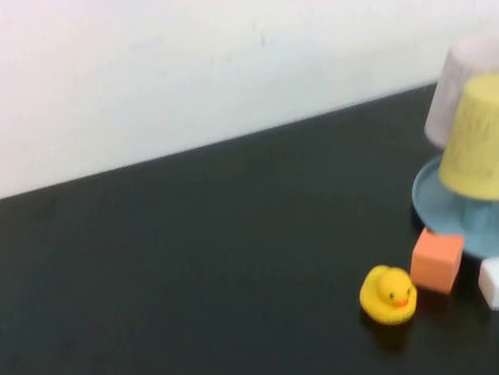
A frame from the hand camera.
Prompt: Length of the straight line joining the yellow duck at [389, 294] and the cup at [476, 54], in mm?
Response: 237 millimeters

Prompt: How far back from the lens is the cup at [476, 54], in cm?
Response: 57.3 centimeters

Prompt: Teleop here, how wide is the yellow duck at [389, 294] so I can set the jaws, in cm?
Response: 4.6 centimeters

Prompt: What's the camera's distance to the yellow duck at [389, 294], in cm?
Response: 50.8 centimeters

